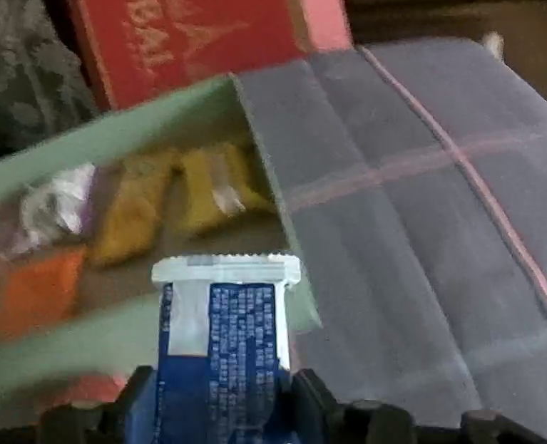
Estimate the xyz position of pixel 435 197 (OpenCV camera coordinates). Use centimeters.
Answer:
(11.0, -1.8, 34.9)

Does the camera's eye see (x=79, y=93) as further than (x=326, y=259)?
Yes

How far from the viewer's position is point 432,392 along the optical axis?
9.70 inches

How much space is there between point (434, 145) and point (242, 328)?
0.288m

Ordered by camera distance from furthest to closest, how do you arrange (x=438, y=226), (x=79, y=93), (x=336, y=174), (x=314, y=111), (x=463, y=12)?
(x=79, y=93) → (x=463, y=12) → (x=314, y=111) → (x=336, y=174) → (x=438, y=226)

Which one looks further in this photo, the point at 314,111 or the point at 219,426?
the point at 314,111

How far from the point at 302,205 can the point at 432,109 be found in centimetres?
15.4

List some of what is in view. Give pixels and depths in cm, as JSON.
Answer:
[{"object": "blue-and-white plastic snack packet", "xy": [225, 389], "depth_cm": 13.9}]

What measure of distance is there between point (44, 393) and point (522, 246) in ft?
1.010

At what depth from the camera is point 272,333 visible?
152 millimetres

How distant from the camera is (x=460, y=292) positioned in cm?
28.7

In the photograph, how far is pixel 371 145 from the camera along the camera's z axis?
0.409 m

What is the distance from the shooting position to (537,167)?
0.352m

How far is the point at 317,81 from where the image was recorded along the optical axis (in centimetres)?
51.6

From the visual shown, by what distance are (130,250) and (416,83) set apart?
0.991 ft

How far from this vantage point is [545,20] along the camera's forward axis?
60.8 centimetres

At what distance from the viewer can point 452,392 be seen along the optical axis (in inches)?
9.56

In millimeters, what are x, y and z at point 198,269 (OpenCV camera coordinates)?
(-24, 15, 167)
